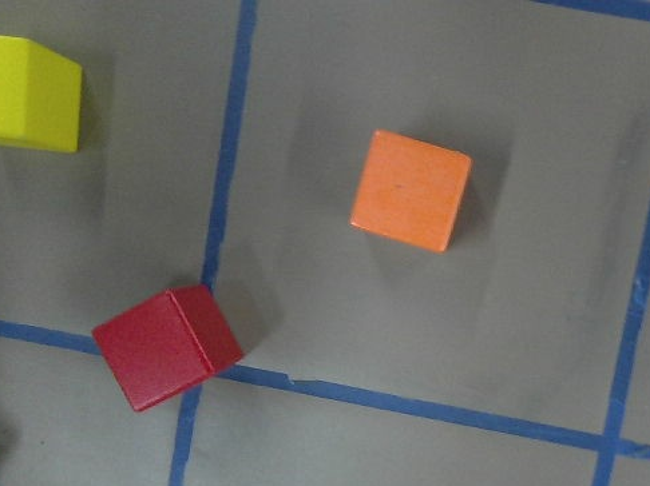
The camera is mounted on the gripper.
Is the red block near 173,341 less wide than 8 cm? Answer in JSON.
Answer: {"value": true}
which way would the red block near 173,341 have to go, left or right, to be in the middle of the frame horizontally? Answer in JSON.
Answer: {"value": "right"}
